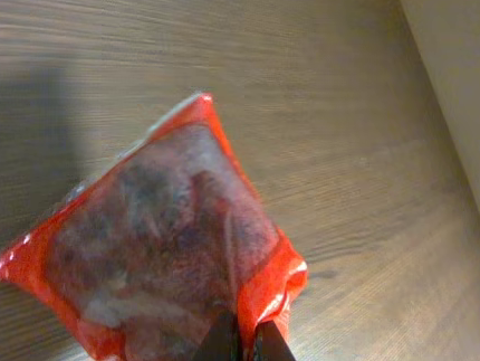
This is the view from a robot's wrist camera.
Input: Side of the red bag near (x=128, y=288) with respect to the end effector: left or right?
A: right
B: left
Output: B
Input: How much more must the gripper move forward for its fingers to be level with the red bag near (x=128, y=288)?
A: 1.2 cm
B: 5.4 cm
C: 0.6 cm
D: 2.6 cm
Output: D
